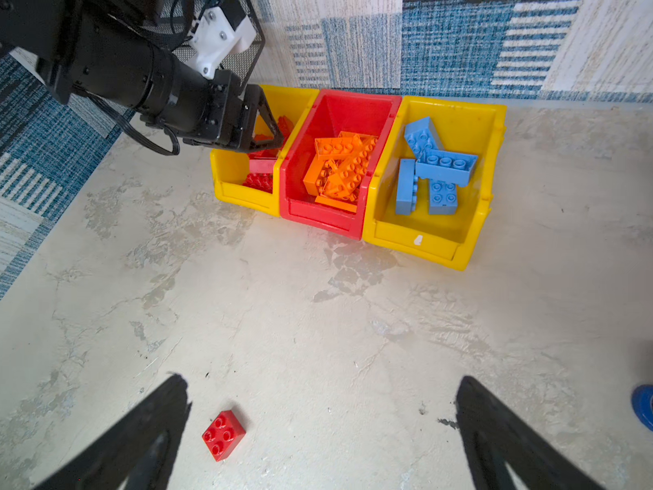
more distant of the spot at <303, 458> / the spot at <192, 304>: The spot at <192, 304>.
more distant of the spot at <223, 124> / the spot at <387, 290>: The spot at <387, 290>.
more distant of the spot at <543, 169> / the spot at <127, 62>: The spot at <543, 169>.
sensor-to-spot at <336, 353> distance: 32.5 cm.
